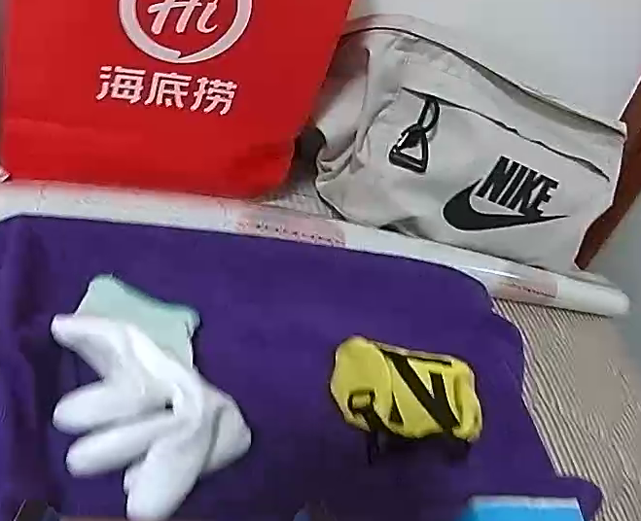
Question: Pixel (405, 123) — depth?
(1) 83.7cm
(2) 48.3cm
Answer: 2

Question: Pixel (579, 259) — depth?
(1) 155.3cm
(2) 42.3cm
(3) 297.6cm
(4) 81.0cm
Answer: 4

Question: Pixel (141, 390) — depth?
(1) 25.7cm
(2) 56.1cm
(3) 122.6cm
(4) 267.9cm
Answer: 1

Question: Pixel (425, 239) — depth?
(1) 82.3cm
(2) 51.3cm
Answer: 2

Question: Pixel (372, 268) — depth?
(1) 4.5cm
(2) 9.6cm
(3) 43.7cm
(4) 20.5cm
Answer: 3

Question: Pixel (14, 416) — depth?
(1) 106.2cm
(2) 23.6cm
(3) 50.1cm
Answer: 2

